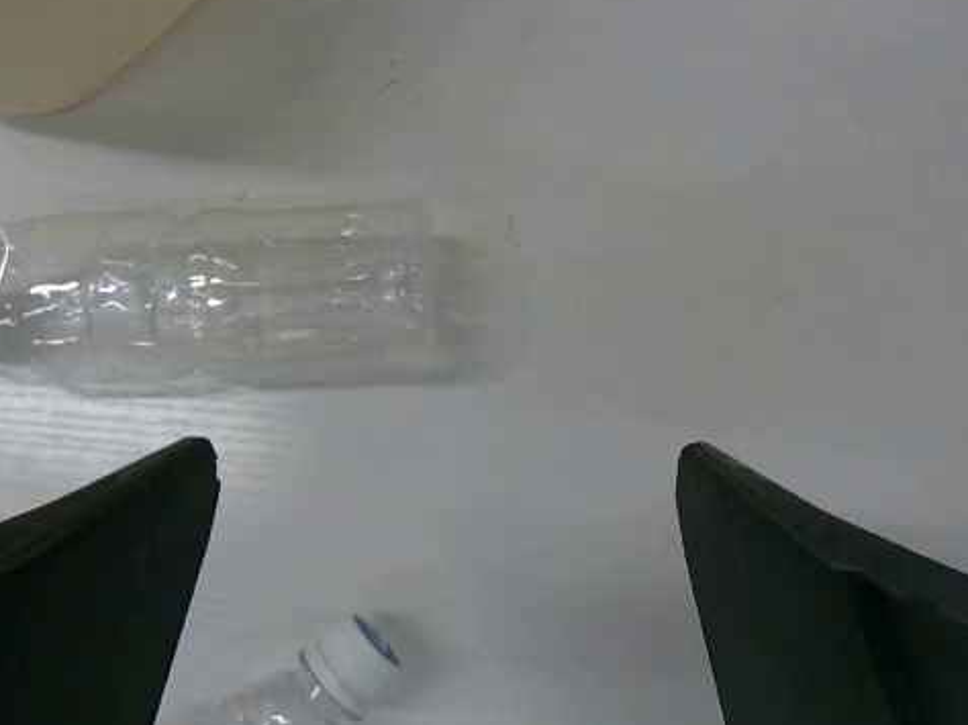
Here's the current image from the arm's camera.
From the camera, how far is the white cap located at (x=354, y=662), in mm? A rough figure will do. Just the number.
=> 272
What's the minimum gripper opening that fits around the white cap located at (x=354, y=662), in mm? A rough figure will do. Just the number.
=> 28
